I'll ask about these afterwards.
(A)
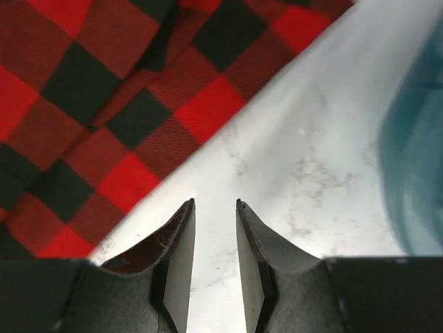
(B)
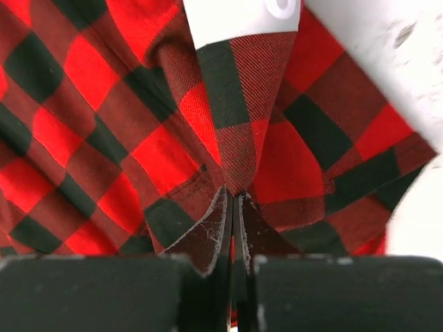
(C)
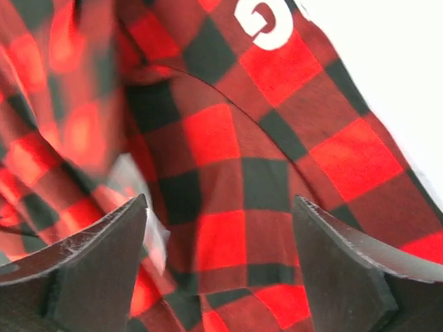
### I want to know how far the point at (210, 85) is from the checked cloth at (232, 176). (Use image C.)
67 millimetres

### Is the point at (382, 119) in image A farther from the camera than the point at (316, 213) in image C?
yep

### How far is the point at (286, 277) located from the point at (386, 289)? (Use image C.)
183 millimetres

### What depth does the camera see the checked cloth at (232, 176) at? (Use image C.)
244 millimetres

